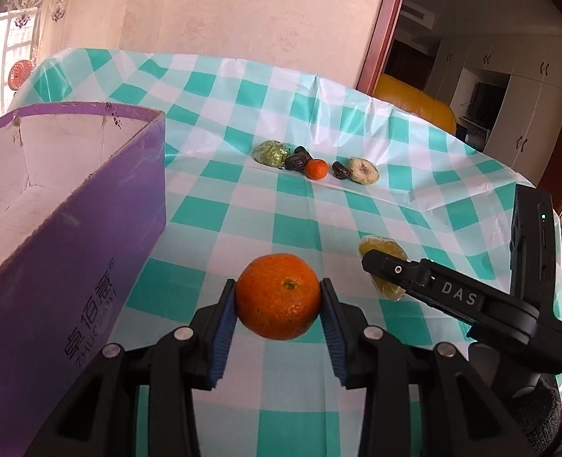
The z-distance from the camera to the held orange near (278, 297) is 0.102 m.
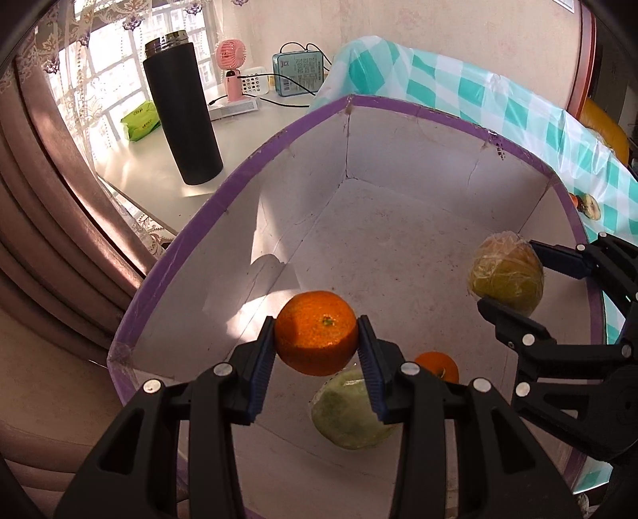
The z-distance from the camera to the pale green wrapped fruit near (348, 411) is 0.140 m.
